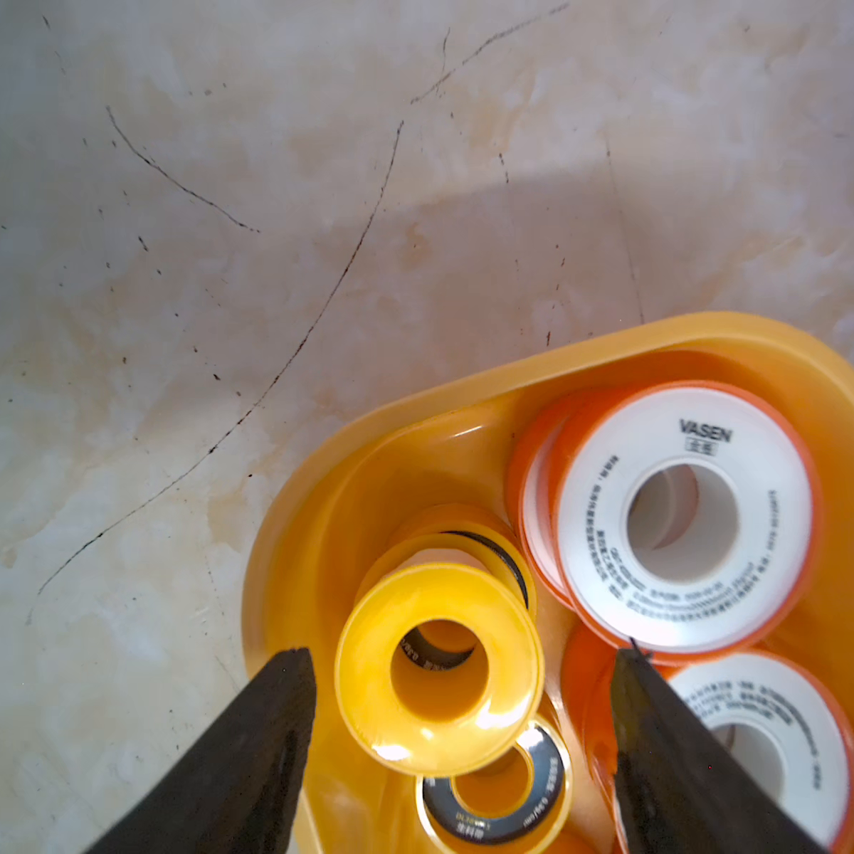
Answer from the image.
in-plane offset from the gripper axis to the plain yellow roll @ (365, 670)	2.2 cm left, 2.6 cm down
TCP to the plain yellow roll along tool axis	2.1 cm
